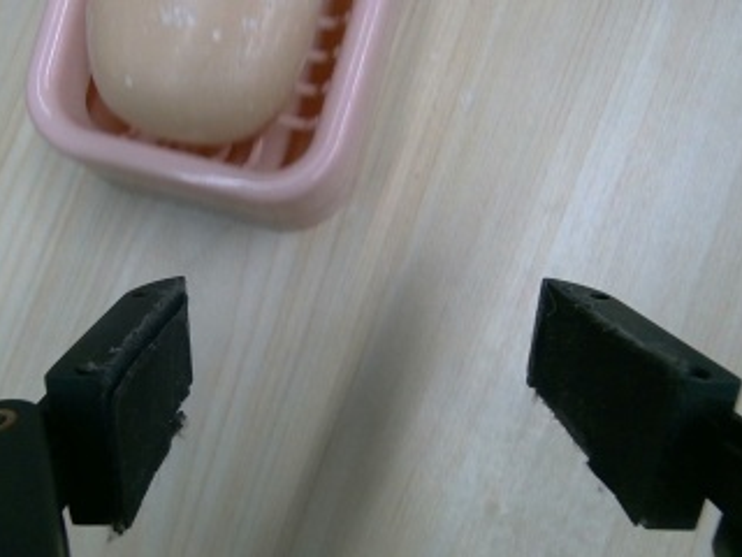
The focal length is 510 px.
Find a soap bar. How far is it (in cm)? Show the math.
Pixel: (195, 61)
Endpoints: (91, 71), (300, 71)
Size in pixels = 300 − 91 = 209 px
Real size ≈ 5.0 cm
Distance = focal length × real size ÷ size in pixels = 510 × 5.0 ÷ 209 = 12.2 cm
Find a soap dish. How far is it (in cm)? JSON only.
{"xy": [274, 179], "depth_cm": 12.1}
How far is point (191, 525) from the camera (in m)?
0.150
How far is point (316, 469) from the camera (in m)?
0.148
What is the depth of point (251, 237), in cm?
15.3
